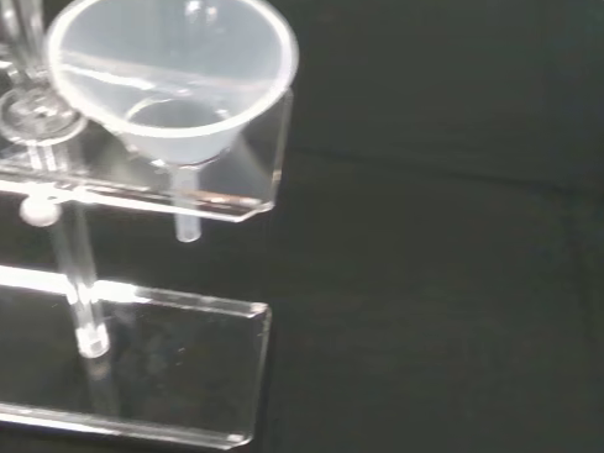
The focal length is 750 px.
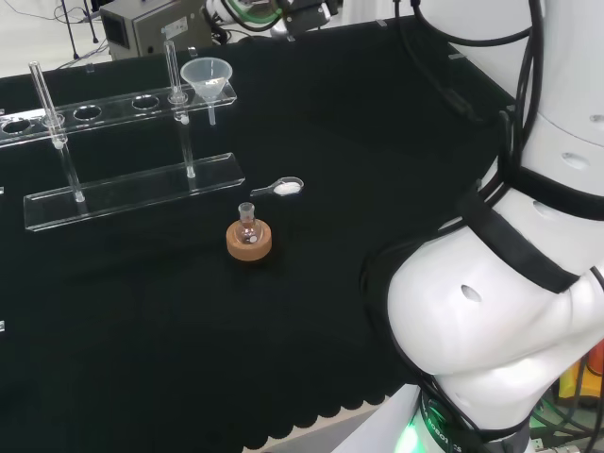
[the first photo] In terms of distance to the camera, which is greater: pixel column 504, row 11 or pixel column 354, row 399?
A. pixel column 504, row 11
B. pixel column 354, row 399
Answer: A
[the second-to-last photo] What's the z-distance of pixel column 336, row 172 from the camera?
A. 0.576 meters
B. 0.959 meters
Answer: A
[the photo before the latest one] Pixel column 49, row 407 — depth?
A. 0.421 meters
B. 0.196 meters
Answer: A
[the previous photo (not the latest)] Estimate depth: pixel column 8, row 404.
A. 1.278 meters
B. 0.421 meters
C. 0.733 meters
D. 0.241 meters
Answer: B
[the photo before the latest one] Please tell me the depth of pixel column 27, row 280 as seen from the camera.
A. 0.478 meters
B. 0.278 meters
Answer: A
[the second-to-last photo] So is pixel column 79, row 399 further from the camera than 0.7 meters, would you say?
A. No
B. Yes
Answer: A
